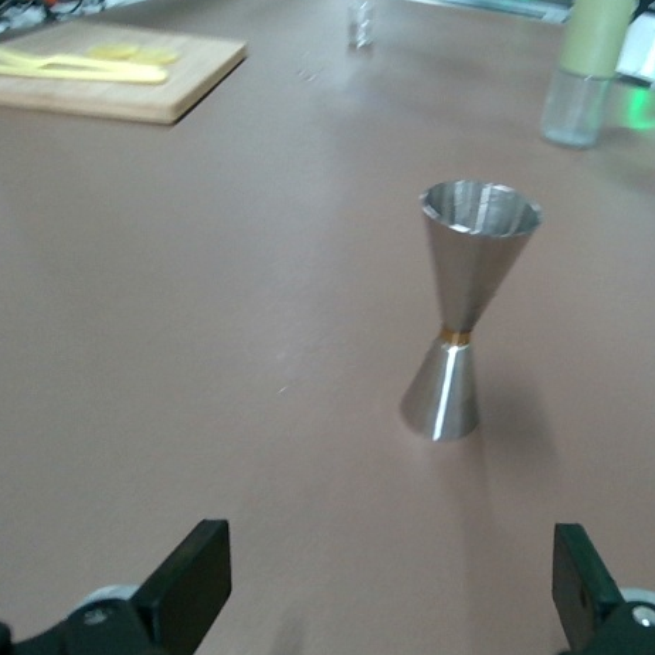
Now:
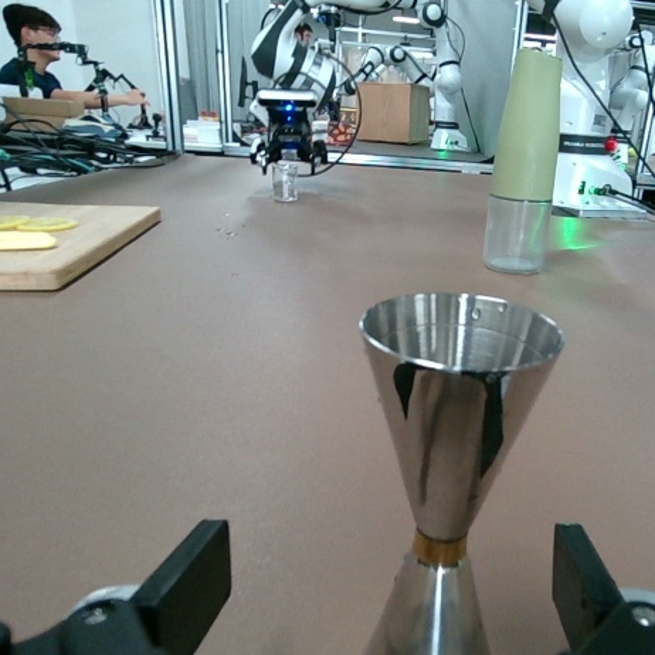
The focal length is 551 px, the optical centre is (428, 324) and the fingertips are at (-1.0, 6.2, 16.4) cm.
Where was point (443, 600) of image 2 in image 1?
[452, 367]
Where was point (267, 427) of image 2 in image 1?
[339, 255]
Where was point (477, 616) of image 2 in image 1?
[473, 387]
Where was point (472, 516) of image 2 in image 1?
[475, 319]
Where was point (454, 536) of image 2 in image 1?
[464, 326]
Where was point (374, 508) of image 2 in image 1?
[416, 315]
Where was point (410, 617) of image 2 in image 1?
[432, 375]
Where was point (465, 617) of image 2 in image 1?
[466, 382]
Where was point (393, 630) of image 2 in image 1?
[422, 378]
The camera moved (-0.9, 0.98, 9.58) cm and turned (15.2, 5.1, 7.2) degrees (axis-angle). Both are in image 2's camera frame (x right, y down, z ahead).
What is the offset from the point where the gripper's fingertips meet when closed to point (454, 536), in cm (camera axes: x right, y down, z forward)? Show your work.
Match in image 1: (464, 326)
Lens distortion: small
With the camera's turn undone = (464, 326) rotated by (-15.2, -5.1, -7.2) degrees = (425, 474)
Disparity in y = 474 − 536 = -62 px
Pixels from centre = 474 − 324 = 150 px
Depth = (focal length × move down − pixels from centre × move ahead) ÷ disparity = (551 × 0.98 − 150 × 9.58) ÷ (-62) = (539.98 − 1437) ÷ (-62) = -897.02 ÷ (-62) = 14.5 cm
Right of the camera = (x − centre x) × depth ÷ focal length = (454 − 428) × 14.5 ÷ 551 = 0.7 cm
Down from the camera = (y − centre y) × depth ÷ focal length = (536 − 324) × 14.5 ÷ 551 = 5.6 cm
From the fingertips = (right, down, depth) − fingertips = (0.7, 5.6, 14.5) − (-1.0, 6.2, 16.4) = (1.7, -0.6, -1.9) cm
If I closed now, would that point be between the fingertips? yes
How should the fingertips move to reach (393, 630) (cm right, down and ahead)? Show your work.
Match in image 1: (422, 378)
Lens distortion: small
With the camera's turn undone = (422, 378) rotated by (-15.2, -5.1, -7.2) degrees = (388, 537)
Disparity in y = 537 − 630 = -93 px
Pixels from centre = 537 − 324 = 213 px
Depth = (focal length × move down − pixels from centre × move ahead) ÷ disparity = (551 × 0.98 − 213 × 9.58) ÷ (-93) = (539.98 − 2040.54) ÷ (-93) = -1500.56 ÷ (-93) = 16.1 cm
Right of the camera = (x − centre x) × depth ÷ focal length = (393 − 428) × 16.1 ÷ 551 = -1.0 cm
Down from the camera = (y − centre y) × depth ÷ focal length = (630 − 324) × 16.1 ÷ 551 = 8.9 cm
From the fingertips = (right, down, depth) − fingertips = (-1.0, 8.9, 16.1) − (-1.0, 6.2, 16.4) = (0.0, 2.7, -0.3) cm
If I closed now, would that point be between the fingertips? no
